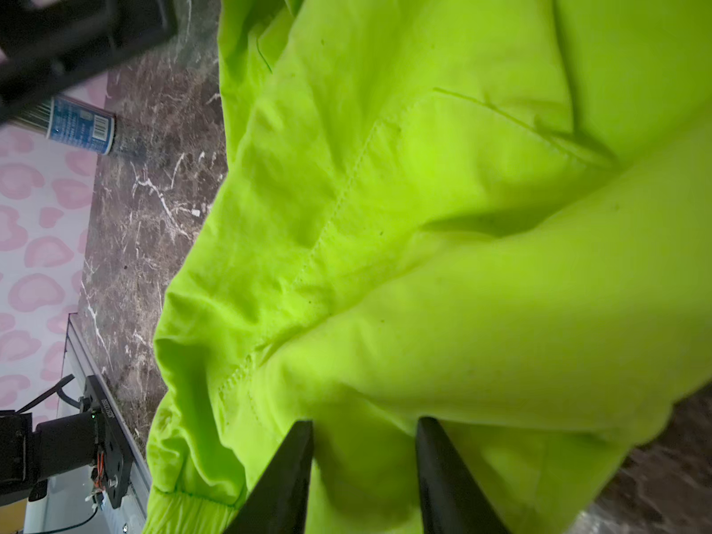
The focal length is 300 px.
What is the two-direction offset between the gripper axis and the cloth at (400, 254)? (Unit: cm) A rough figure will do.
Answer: It's 2 cm to the right and 4 cm up.
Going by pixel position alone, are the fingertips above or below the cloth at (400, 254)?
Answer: In the photo, the fingertips are below the cloth at (400, 254).
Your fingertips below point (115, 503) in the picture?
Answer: No.
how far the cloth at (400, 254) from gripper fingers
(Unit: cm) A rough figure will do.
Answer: My estimate: 7 cm.
